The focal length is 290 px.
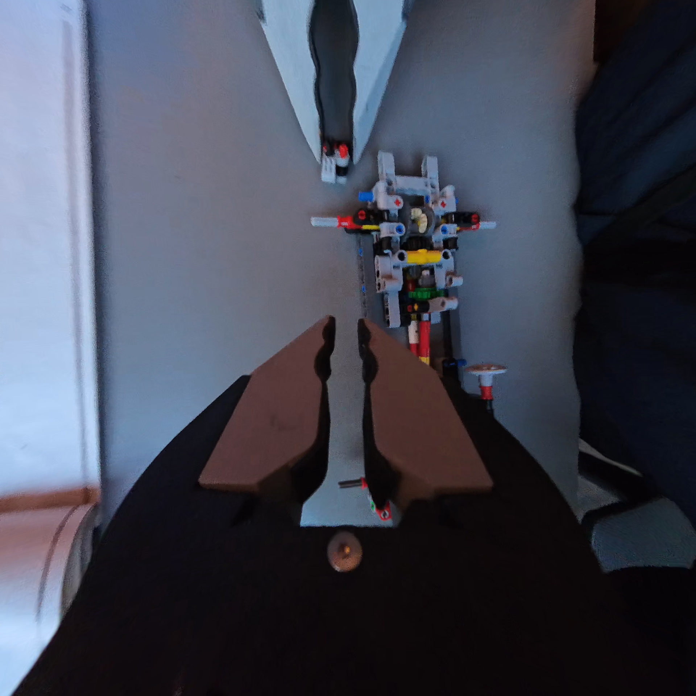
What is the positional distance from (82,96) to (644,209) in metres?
0.35

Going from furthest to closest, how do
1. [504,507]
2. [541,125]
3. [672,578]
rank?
[541,125] → [672,578] → [504,507]

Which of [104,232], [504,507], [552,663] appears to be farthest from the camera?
[104,232]

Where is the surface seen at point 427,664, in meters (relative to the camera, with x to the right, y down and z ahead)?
(0.011, 0.042, 0.039)

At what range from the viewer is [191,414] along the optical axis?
0.571 ft

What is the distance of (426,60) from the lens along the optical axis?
208 mm

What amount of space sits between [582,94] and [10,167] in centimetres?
40.6

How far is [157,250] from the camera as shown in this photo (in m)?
0.17

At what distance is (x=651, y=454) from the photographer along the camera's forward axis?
203mm

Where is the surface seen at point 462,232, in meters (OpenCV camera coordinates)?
(0.088, -0.089, 0.225)

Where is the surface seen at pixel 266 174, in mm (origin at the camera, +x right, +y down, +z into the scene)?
(-50, -107, 180)

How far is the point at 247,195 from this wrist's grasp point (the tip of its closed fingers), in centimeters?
10.2

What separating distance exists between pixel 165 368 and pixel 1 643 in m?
0.13

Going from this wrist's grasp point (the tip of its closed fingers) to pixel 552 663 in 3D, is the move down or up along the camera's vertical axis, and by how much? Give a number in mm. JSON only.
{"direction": "down", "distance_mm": 57}

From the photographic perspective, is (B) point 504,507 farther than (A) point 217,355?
No

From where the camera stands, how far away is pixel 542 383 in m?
0.26

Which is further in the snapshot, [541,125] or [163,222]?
[541,125]

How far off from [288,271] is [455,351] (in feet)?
0.43

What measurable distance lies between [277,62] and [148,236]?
11.3cm

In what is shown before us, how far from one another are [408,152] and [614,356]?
8.48 inches

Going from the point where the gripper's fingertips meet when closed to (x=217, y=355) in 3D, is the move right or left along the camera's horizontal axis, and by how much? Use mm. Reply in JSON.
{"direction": "left", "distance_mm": 79}

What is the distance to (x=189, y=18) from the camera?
0.16 m

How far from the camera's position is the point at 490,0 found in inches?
8.71

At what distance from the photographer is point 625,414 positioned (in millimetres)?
219

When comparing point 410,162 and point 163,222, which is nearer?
point 163,222

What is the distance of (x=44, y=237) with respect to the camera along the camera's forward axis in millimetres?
147

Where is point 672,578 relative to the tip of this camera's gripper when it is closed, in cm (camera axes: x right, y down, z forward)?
(20.8, 16.3, 3.5)
